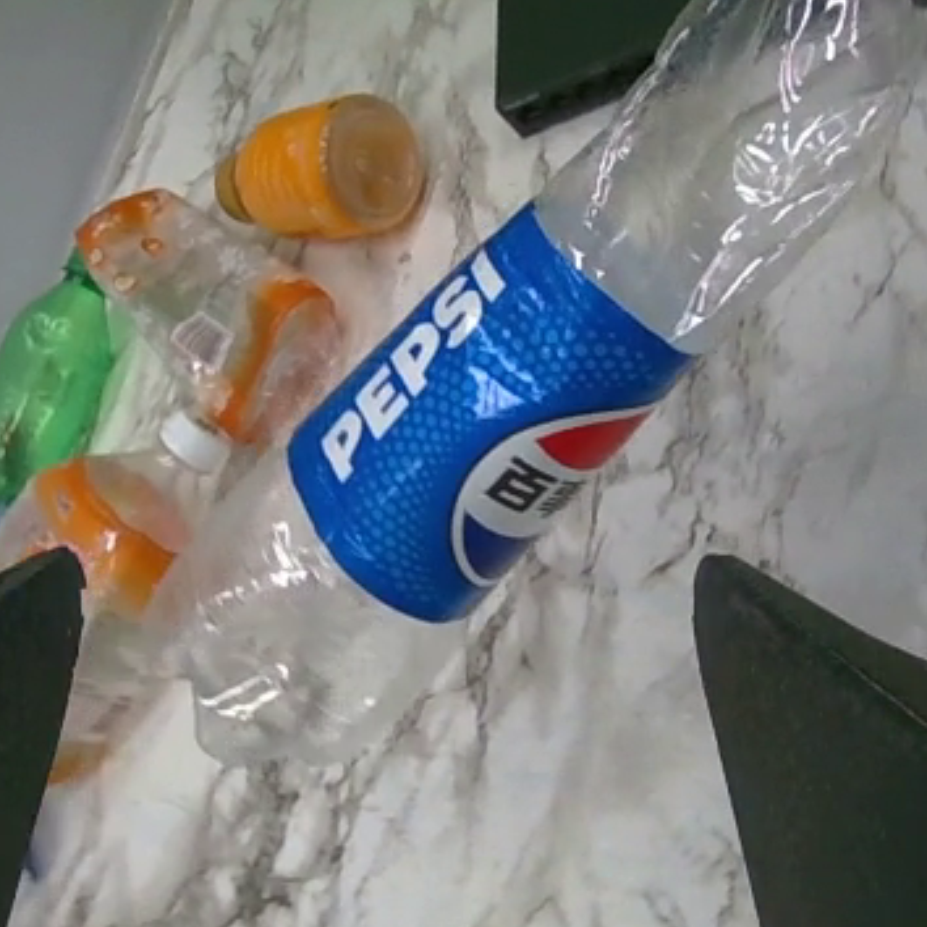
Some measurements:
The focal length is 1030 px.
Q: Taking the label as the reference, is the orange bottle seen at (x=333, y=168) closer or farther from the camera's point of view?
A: farther
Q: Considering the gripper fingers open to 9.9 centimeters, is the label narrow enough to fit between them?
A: yes
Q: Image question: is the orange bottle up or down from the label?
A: up
